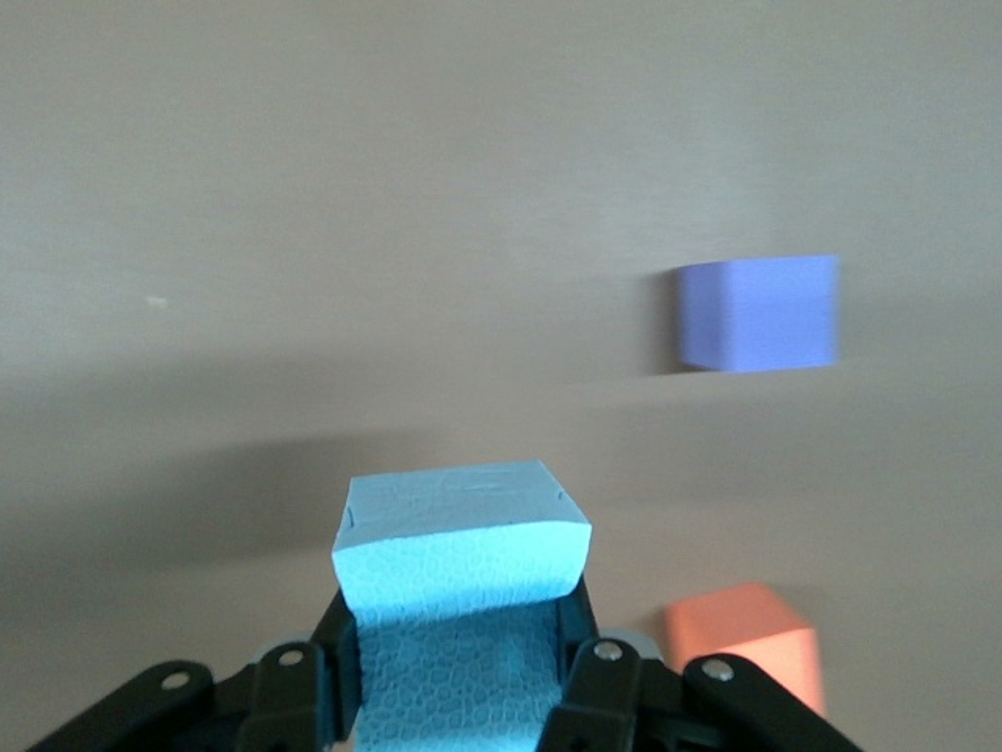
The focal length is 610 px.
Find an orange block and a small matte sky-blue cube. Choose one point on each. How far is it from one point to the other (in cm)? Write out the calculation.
Orange block: pixel (746, 619), depth ≈ 38.0 cm
Small matte sky-blue cube: pixel (753, 314), depth ≈ 31.2 cm
Difference across the image ≈ 18.7 cm
Depth difference = 38.0 − 31.2 = 6.8 cm
Total distance = √(difference across the image² + depth difference²) = √(18.7² + 6.8²) = 19.9 cm
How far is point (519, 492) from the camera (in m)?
0.155
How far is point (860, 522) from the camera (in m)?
0.406
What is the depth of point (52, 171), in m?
0.313
